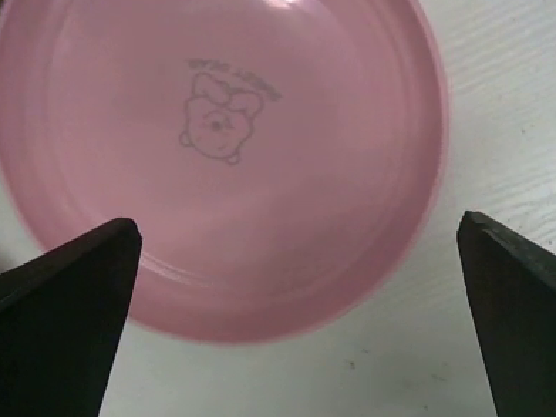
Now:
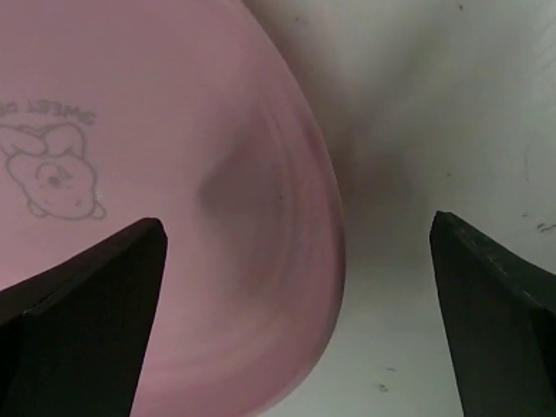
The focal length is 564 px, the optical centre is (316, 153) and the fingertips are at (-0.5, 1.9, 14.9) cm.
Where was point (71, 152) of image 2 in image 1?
[244, 112]
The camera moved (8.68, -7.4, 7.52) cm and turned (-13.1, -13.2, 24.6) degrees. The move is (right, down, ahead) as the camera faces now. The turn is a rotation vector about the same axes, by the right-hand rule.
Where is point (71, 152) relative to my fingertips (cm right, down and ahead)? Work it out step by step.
Same point in image 1: (244, 112)
Lens distortion: small
With the camera's turn undone = (244, 112) rotated by (13.1, 13.2, -24.6) degrees = (332, -11)
Shift in x = 332 - 71 = 261 px
Pixels from centre = 332 - 316 = 16 px
Depth = (focal length * move right - pixels from centre * move ahead) / shift = (564 * 8.68 - 16 * 7.52) / 261 = (4895.52 - 120.32) / 261 = 4775.2 / 261 = 18.3 cm
Right of the camera = (x - centre x) * depth / focal length = (71 - 316) * 18.3 / 564 = -7.9 cm
Down from the camera = (y - centre y) * depth / focal length = (152 - 153) * 18.3 / 564 = 0.0 cm
Offset = (right, down, depth) - fingertips = (-7.9, 0.0, 18.3) - (-0.5, 1.9, 14.9) = (-7.4, -1.9, 3.4) cm
Would the fingertips close on that exact spot? no
